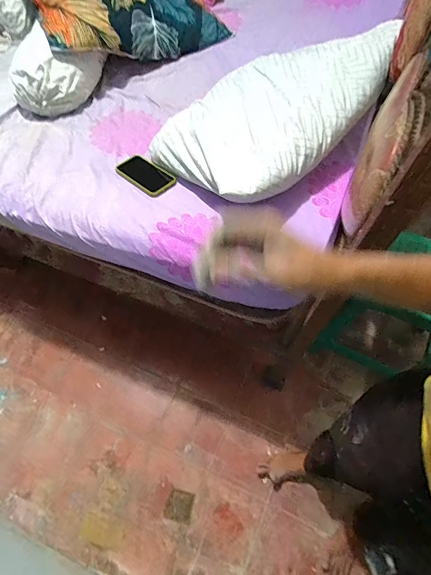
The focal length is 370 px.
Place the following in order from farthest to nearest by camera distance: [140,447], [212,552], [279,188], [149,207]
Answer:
1. [140,447]
2. [212,552]
3. [149,207]
4. [279,188]

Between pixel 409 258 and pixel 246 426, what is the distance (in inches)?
38.60

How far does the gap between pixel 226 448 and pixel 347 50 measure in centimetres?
113.5

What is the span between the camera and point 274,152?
2.441 feet

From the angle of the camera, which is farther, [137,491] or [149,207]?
[137,491]

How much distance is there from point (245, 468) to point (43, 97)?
48.26 inches

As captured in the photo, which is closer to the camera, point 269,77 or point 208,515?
point 269,77

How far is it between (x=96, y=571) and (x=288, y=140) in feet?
3.966

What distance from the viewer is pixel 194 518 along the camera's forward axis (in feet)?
3.559

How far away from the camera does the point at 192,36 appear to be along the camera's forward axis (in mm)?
1167

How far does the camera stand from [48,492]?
1098mm

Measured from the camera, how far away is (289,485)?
1.127 m

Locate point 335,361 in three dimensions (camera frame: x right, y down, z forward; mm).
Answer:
(404, 248, 1254)

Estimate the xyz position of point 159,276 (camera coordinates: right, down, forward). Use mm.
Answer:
(-131, -27, 852)

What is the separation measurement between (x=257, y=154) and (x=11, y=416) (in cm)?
110.4

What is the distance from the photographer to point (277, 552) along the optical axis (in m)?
1.059

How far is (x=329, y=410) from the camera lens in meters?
1.240

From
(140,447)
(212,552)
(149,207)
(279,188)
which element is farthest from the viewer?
(140,447)

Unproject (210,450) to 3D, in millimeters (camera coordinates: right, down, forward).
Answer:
(-16, 510, 1168)

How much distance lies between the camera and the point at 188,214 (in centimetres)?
81.0

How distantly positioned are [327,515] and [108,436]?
696 millimetres

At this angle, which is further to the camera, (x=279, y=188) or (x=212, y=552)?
(x=212, y=552)

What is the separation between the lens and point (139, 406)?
47.71 inches
